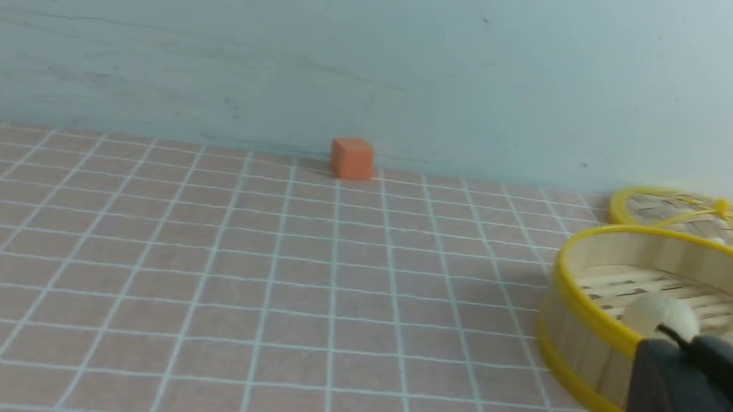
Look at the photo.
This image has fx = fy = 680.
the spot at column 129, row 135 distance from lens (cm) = 77.6
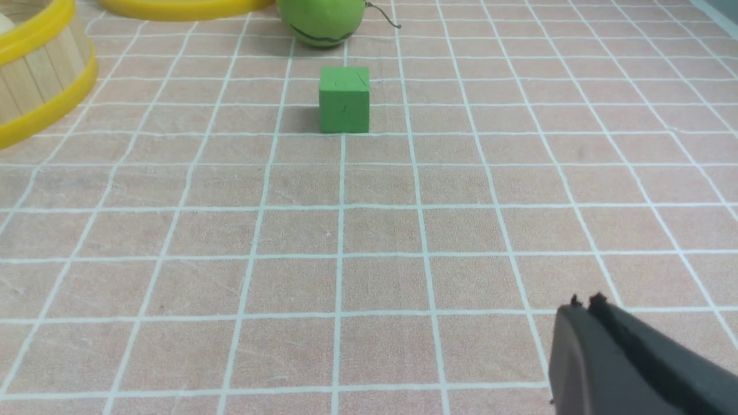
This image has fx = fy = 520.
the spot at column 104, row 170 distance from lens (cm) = 34.2
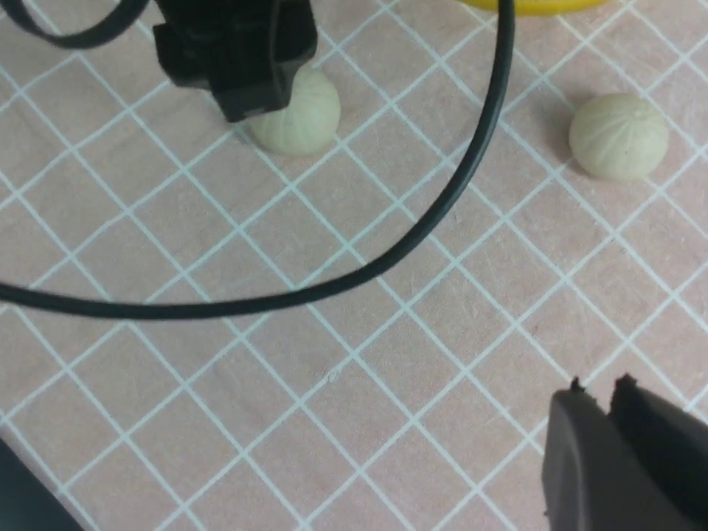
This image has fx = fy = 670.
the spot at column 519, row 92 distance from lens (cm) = 41.5
